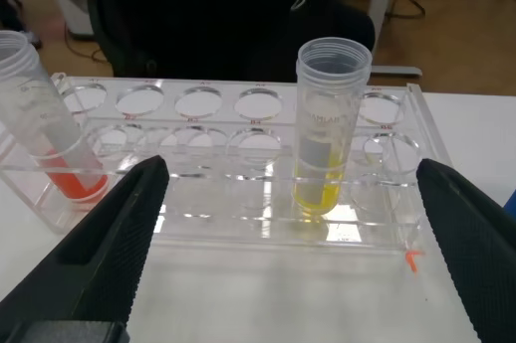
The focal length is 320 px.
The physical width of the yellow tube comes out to 29 mm.
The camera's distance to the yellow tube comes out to 156 mm.
